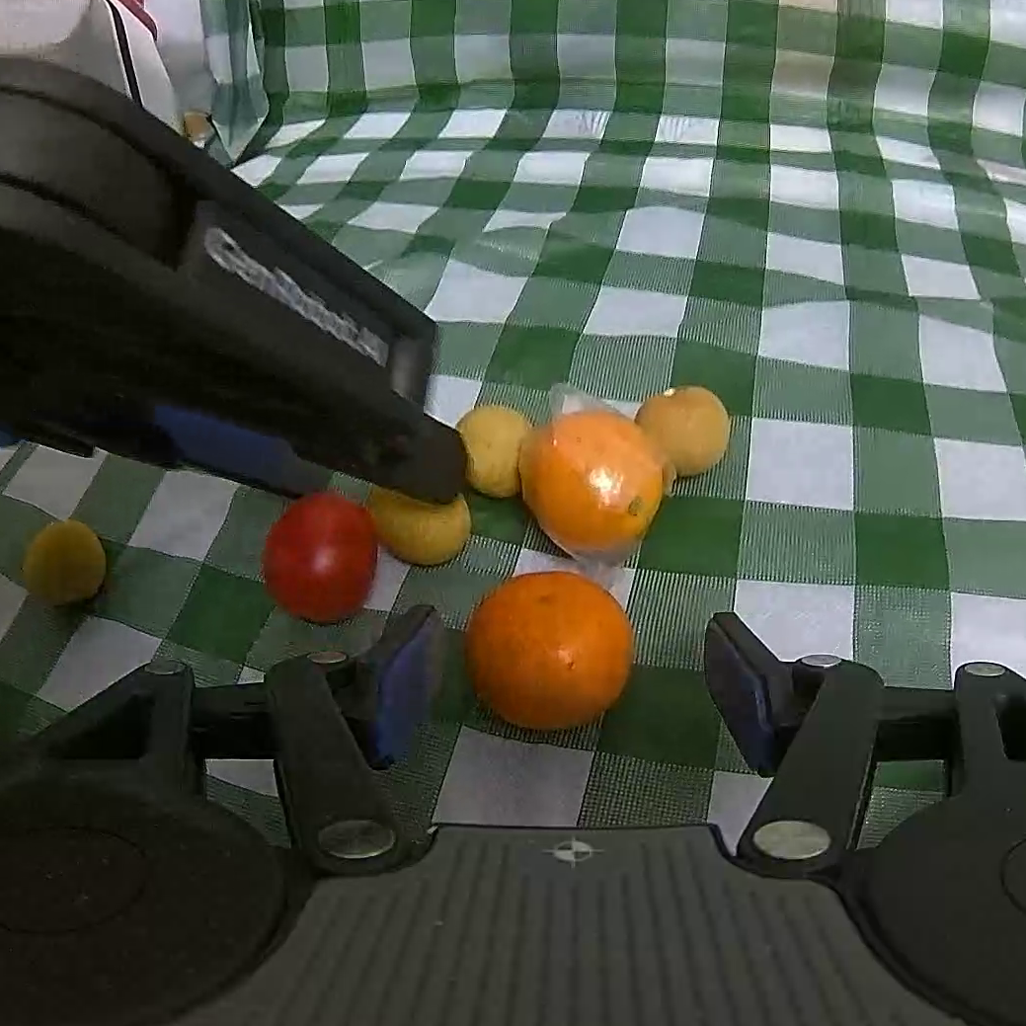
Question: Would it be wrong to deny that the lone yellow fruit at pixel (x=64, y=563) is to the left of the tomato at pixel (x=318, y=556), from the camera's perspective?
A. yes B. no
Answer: A. yes

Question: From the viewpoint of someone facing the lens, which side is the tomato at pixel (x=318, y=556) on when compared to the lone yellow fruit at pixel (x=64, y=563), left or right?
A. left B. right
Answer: A. left

